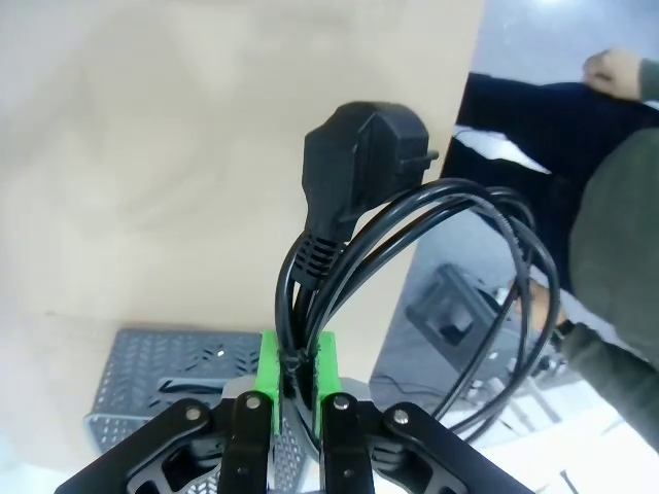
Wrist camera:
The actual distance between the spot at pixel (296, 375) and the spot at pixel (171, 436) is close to 55 mm.
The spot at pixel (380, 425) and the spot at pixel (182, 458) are 56 mm apart.
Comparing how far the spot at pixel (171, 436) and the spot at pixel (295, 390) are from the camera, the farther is the spot at pixel (295, 390).
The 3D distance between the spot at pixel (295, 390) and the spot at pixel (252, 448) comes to 52 mm.
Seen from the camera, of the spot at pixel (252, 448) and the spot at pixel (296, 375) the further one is the spot at pixel (296, 375).
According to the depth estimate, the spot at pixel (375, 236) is 121 mm from the camera.
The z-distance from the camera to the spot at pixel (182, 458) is 88 mm.
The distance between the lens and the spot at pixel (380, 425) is 97 mm.
